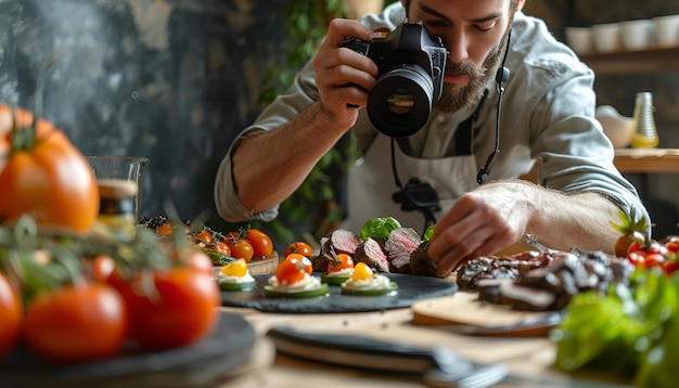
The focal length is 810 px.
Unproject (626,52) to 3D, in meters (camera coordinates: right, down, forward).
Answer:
(1.28, -0.63, 3.61)

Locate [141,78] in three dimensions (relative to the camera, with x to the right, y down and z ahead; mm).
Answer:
(-809, -472, 3314)

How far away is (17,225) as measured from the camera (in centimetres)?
72

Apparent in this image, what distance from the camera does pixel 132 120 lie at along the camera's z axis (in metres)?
3.31

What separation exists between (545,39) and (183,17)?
169 cm

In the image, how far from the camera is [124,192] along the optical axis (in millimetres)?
890

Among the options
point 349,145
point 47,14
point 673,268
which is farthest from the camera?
point 349,145

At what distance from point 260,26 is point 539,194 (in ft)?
7.91

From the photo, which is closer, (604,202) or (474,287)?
(474,287)

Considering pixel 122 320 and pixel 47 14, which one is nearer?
pixel 122 320

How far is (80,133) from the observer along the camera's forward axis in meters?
3.12

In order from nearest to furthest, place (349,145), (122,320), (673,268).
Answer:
(122,320)
(673,268)
(349,145)

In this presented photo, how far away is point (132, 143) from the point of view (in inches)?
130

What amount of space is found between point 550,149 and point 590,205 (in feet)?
1.22

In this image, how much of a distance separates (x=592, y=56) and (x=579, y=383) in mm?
3271

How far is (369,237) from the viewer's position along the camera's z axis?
5.09 ft

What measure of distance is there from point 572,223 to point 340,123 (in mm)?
630

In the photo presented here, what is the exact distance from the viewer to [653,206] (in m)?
4.06

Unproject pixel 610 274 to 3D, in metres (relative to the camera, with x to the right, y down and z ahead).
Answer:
(0.34, 0.10, 1.02)

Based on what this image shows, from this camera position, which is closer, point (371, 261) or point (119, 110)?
point (371, 261)

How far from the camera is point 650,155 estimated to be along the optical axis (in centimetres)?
309

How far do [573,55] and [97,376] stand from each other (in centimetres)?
205

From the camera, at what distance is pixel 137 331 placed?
725 mm
